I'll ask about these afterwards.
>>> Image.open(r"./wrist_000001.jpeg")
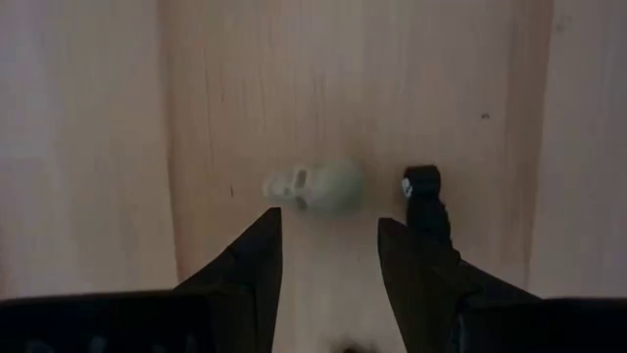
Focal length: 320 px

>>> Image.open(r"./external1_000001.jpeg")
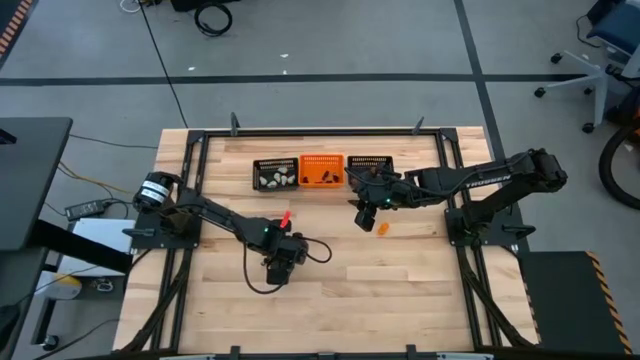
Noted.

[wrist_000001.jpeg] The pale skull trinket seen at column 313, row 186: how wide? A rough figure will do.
2 centimetres
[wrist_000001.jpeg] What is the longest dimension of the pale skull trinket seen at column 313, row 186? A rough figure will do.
4 centimetres
